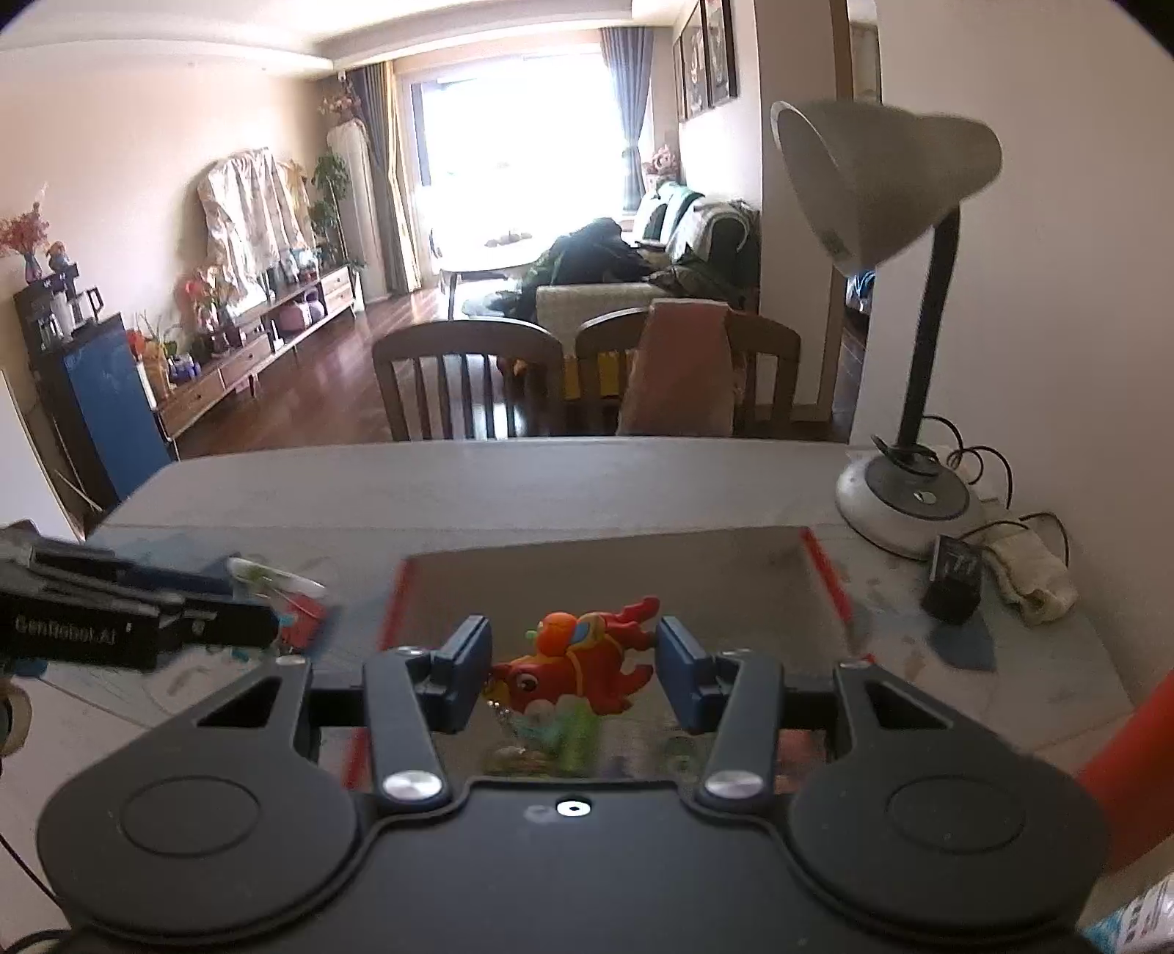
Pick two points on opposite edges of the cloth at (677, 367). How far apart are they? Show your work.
Actual size ~ 19.6 cm
Endpoints: (633, 366), (733, 369)
Size in the image = sqrt((733 - 633)**2 + (369 - 366)**2) = 100 px
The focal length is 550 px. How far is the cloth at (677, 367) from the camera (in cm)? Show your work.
Distance = focal length * actual size / size in the image = 550 * 19.6 / 100 = 107.8 cm
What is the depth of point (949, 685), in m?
0.33
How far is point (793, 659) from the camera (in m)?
0.36
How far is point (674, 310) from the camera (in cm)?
97.8
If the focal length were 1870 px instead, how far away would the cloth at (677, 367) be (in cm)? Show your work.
Distance = focal length * actual size / size in the image = 1870 * 19.6 / 100 = 366.5 cm
